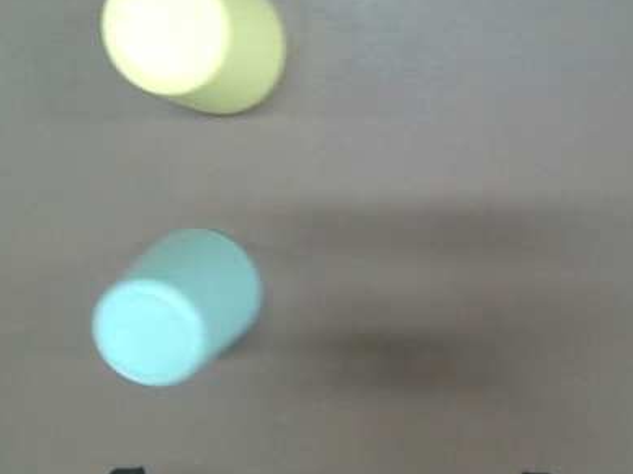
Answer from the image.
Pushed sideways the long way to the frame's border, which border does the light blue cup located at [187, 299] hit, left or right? right
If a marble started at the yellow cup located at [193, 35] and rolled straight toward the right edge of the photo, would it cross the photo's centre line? yes
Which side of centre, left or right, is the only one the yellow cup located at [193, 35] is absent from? right
